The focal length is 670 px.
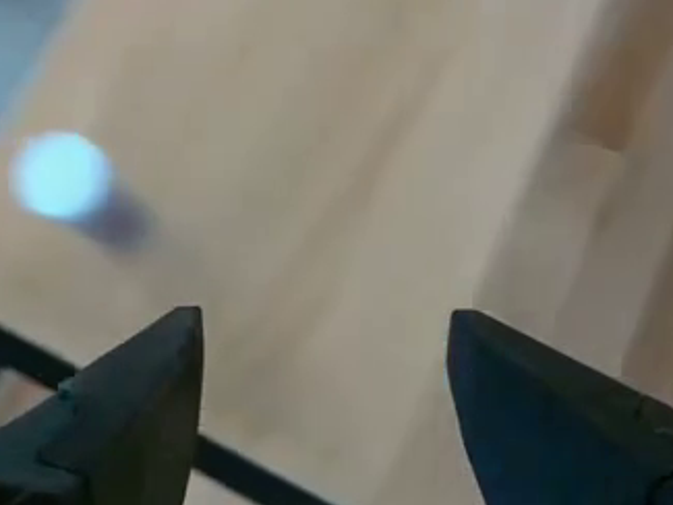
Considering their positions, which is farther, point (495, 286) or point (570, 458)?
point (495, 286)

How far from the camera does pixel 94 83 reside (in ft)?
0.85

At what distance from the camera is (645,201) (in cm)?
41.6

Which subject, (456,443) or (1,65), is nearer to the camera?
(456,443)

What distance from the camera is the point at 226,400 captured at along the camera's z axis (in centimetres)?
24.5

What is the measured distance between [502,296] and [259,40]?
0.715 ft

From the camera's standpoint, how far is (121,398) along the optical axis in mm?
71

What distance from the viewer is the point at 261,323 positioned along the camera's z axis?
25.0 centimetres

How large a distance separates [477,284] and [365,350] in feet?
0.16

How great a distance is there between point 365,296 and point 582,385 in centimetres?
17.2

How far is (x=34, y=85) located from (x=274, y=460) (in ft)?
0.57

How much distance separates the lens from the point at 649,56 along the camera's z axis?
431 mm

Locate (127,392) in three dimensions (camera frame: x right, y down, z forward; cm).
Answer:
(-2.3, 1.5, 7.3)

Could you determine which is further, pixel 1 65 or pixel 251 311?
pixel 1 65

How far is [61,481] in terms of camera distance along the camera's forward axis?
0.178 feet

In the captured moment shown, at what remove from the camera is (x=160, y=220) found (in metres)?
0.25

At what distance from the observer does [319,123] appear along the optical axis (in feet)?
0.86

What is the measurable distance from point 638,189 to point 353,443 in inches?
10.55

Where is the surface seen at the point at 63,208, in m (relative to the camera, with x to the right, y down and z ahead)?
(-0.081, -0.013, 0.191)

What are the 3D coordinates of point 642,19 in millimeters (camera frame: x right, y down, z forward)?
(193, -148, 435)

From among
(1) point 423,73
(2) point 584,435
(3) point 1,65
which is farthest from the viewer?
(3) point 1,65

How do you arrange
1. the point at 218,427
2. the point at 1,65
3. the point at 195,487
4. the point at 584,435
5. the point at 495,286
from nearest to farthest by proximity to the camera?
the point at 584,435 < the point at 218,427 < the point at 195,487 < the point at 495,286 < the point at 1,65

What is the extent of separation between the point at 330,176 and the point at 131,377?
0.620 feet
